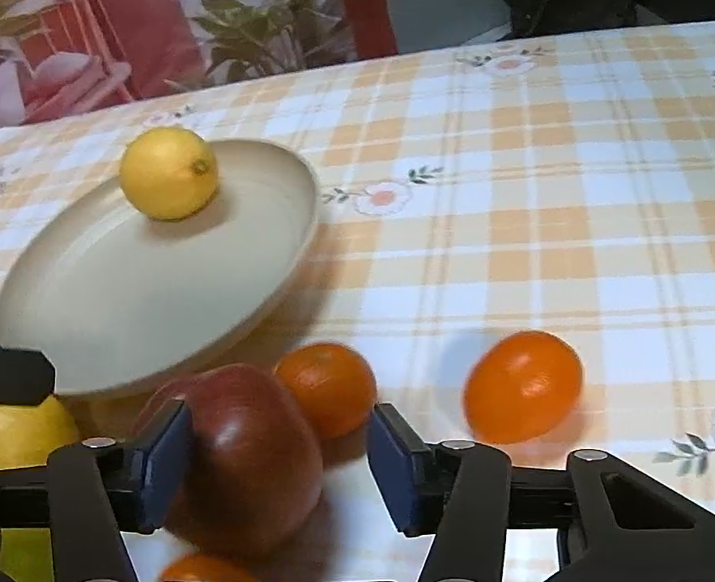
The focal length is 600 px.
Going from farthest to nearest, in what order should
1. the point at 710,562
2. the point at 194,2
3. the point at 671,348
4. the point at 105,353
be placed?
1. the point at 194,2
2. the point at 105,353
3. the point at 671,348
4. the point at 710,562

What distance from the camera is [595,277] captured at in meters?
0.249

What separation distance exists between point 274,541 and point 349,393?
0.070m

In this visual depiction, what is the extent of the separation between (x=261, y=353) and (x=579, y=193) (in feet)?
0.572

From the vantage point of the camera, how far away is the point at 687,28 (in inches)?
15.41

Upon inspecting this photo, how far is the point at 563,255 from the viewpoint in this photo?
0.861ft

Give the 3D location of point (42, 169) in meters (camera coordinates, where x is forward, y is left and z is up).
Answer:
(0.491, 0.286, 0.112)

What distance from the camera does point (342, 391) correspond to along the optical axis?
0.691 feet

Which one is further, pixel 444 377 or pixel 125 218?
pixel 125 218

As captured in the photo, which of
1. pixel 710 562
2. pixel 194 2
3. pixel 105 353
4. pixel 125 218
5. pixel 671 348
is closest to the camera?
pixel 710 562

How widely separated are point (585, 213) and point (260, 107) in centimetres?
27.5

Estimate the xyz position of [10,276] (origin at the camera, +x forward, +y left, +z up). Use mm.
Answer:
(319, 206, 8)

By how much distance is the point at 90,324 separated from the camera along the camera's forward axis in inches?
12.07

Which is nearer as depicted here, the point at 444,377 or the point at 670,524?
the point at 670,524

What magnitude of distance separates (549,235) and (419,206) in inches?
2.86

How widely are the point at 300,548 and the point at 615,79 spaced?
338 mm

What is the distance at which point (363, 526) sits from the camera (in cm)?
19.8

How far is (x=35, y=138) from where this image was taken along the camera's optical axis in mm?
558

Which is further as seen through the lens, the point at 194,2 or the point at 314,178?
the point at 194,2

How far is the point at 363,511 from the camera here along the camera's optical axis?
7.94 inches

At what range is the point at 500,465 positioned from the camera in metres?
0.093

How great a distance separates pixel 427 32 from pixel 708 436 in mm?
1489

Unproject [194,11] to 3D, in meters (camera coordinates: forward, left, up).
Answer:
(0.810, 0.234, 0.417)
